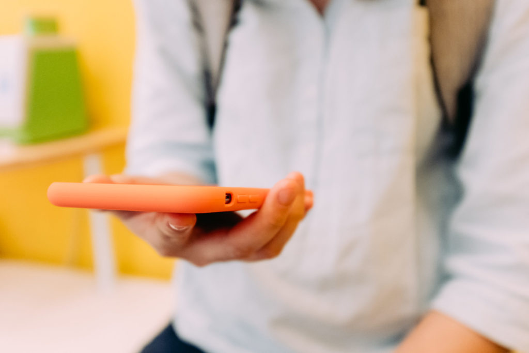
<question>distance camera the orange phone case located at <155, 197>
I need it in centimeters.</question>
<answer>~24.7 cm.</answer>
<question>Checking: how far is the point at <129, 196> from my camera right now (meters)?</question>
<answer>~0.249 m.</answer>
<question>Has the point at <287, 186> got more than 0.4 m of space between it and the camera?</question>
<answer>Nope.</answer>
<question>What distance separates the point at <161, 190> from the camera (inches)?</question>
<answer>~9.7 in.</answer>
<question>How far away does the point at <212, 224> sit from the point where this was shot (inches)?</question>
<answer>~14.4 in.</answer>
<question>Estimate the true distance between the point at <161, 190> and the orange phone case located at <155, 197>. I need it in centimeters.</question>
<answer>~0.4 cm.</answer>
